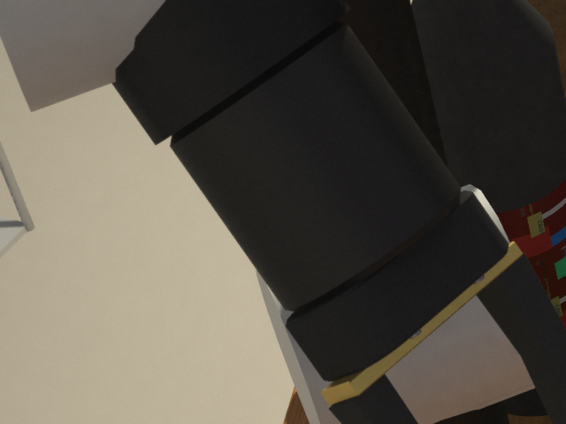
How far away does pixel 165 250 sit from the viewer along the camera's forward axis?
2.598m

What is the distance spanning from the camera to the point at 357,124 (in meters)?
0.689

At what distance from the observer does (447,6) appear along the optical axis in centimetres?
107.0

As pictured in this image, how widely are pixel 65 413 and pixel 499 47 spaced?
141.4 cm

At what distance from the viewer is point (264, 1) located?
68.1 cm

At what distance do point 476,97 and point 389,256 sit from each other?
0.400 m

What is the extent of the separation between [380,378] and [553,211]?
45.0 centimetres

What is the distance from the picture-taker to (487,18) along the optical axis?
107.1 centimetres

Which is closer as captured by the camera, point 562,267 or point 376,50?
point 376,50

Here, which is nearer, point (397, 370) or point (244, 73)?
point (244, 73)

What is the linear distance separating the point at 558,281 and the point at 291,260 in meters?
0.489

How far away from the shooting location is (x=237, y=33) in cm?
67.7

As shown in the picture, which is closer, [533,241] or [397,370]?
[397,370]

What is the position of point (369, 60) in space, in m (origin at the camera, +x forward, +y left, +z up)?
(0.708, -0.029, 0.051)

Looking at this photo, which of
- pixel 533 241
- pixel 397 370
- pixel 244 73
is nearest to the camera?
pixel 244 73

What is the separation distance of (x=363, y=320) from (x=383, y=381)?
0.025 m

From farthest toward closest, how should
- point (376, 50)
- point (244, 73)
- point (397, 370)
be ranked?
point (397, 370) > point (376, 50) > point (244, 73)

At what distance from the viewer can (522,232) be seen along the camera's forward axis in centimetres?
113.3

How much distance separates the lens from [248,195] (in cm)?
69.3

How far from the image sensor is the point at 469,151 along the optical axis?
3.608 ft

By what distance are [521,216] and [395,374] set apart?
0.174 meters

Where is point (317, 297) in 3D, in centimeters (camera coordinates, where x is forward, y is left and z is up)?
(69.7, -1.1, -2.8)

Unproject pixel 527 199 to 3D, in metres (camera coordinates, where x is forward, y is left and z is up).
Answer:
(1.121, -0.131, 0.007)
